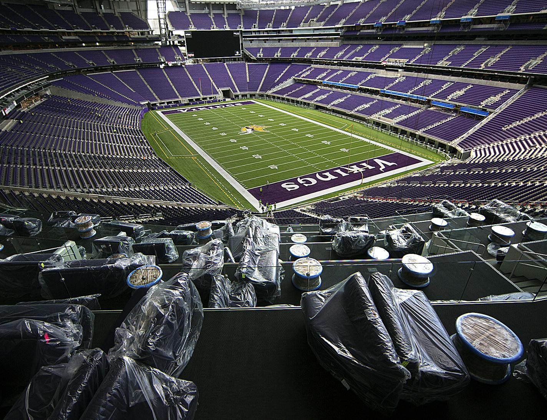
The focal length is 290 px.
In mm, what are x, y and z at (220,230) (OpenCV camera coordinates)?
(-1903, 735, 10367)

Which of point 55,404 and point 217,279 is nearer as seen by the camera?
point 55,404

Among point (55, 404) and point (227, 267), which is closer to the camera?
point (55, 404)

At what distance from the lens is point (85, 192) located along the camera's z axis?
1794cm

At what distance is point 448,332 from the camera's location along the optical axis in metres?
3.89

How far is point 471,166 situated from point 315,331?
24119mm

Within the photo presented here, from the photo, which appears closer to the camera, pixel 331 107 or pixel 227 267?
pixel 227 267

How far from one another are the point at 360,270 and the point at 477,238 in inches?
173

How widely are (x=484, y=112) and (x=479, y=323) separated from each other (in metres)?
35.1

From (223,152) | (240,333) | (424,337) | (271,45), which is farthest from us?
(271,45)

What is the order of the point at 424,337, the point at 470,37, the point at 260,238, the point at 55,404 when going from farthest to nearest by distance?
the point at 470,37
the point at 260,238
the point at 424,337
the point at 55,404

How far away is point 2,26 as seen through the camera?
37.2 metres

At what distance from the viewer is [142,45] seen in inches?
2264

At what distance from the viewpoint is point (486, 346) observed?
3256 millimetres

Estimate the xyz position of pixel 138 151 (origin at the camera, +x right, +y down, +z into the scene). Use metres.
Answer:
(-13.19, -5.70, 28.41)

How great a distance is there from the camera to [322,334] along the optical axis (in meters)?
3.33

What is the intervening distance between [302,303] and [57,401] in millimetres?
2725

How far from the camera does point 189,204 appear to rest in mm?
18406

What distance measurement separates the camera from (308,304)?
3.82 meters

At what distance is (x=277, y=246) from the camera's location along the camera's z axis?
659 centimetres

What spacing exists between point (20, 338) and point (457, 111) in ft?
131

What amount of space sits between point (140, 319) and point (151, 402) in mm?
1049

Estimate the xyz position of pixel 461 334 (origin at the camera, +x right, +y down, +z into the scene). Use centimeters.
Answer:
(216, 143, 332)
